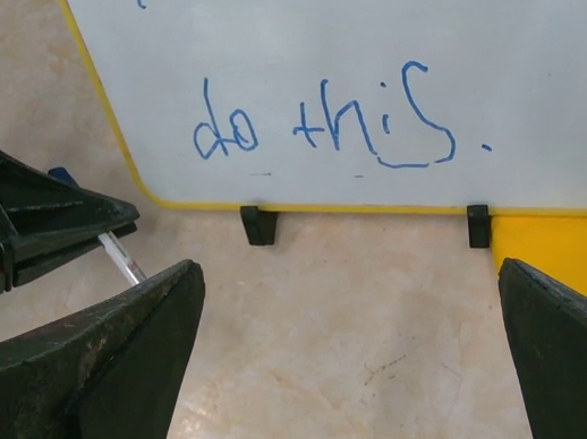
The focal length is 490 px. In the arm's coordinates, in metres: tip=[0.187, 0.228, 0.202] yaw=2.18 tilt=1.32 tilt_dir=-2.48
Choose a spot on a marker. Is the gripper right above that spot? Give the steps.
Marker: at (112, 246)
Where the gripper would land: (419, 357)
Offset right in the image ≈ -0.199 m
Offset up in the image ≈ 0.070 m
Image right, in the arm's axes = (cos(yaw), sin(yaw)) = (cos(2.18), sin(2.18)) = (-0.572, 0.820)
Image up, in the arm's axes = (-sin(yaw), cos(yaw)) = (-0.820, -0.572)
Move = offset right · image right + offset up · image up = -0.199 · (-0.572, 0.820) + 0.070 · (-0.820, -0.572) = (0.056, -0.203) m
New position = tip + move = (0.187, 0.228) + (0.056, -0.203) = (0.243, 0.025) m
Distance to move = √(0.056² + (-0.203)²) = 0.211 m
Lined up (within 0.02 m)? 0.211 ≥ 0.02, so no
